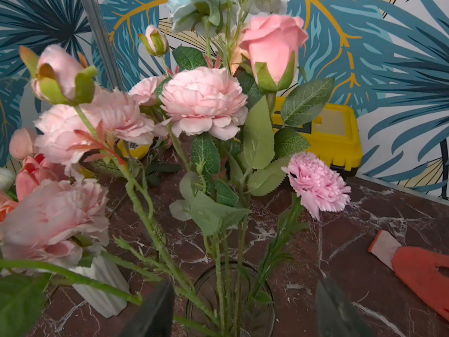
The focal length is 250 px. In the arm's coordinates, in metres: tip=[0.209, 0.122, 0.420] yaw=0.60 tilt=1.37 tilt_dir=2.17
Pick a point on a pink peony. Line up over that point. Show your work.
Pink peony: at (203, 98)
Spot straight below the gripper: below the image
Gap right in the image ~ -0.033 m
Gap up in the image ~ 0.134 m
Image right, in the arm's axes = (cos(yaw), sin(yaw)) = (cos(0.60), sin(0.60)) = (0.825, 0.565)
Image up, in the arm's axes = (-sin(yaw), cos(yaw)) = (-0.565, 0.825)
Move = gap right * image right + gap up * image up = -0.033 * (0.825, 0.565) + 0.134 * (-0.565, 0.825) = (-0.103, 0.092) m
Goal = tip + move = (0.209, 0.122) + (-0.103, 0.092) = (0.106, 0.214) m
Distance to move = sqrt((-0.103)**2 + 0.092**2) = 0.138 m
Lined up to begin with (within 0.02 m)? 0.138 >= 0.02, so no
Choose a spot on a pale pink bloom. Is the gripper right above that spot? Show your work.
Pale pink bloom: at (61, 210)
Spot straight below the gripper: below the image
Gap right in the image ~ -0.125 m
Gap up in the image ~ 0.066 m
Image right, in the arm's axes = (cos(yaw), sin(yaw)) = (cos(0.60), sin(0.60)) = (0.825, 0.565)
Image up, in the arm's axes = (-sin(yaw), cos(yaw)) = (-0.565, 0.825)
Move = gap right * image right + gap up * image up = -0.125 * (0.825, 0.565) + 0.066 * (-0.565, 0.825) = (-0.140, -0.016) m
Goal = tip + move = (0.209, 0.122) + (-0.140, -0.016) = (0.069, 0.106) m
Distance to move = sqrt((-0.140)**2 + (-0.016)**2) = 0.141 m
Lined up (within 0.02 m)? 0.141 >= 0.02, so no
